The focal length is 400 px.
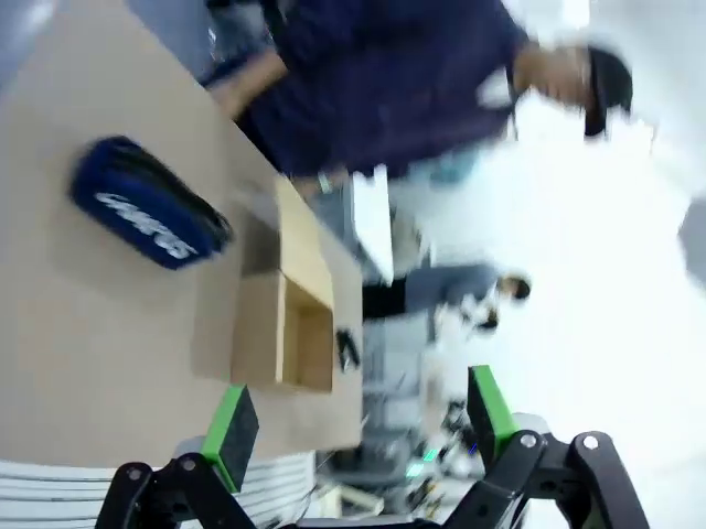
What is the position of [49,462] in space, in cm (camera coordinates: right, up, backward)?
(-30.4, -19.0, -27.9)

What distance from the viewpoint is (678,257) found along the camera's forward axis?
141.57 inches

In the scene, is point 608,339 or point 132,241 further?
point 608,339

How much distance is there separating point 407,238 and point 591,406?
295.3 centimetres

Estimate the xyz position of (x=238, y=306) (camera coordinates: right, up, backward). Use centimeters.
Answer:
(-20.0, -6.1, -66.2)

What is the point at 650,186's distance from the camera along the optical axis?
395.2 centimetres

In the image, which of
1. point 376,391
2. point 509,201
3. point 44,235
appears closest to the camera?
point 44,235

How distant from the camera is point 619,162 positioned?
4.20 meters

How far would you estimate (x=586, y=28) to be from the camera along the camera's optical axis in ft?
13.03

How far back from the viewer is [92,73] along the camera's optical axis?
38.0 cm

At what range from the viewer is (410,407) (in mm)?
3792

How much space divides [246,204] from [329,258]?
0.42 metres

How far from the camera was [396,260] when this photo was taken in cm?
473.8

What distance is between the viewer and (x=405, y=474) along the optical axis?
2.29 m

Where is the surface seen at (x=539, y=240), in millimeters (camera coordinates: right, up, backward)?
(2173, 357, -4377)

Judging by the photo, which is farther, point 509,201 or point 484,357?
point 509,201

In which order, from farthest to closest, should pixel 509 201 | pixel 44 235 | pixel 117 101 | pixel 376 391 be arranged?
pixel 509 201 → pixel 376 391 → pixel 117 101 → pixel 44 235

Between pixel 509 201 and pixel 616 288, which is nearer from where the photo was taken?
pixel 616 288

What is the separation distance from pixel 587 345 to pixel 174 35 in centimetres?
454.5

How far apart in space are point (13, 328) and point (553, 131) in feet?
18.20

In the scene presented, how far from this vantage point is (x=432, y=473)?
2.47m

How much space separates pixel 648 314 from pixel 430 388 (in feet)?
9.53

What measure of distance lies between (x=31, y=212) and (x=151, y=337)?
225 mm
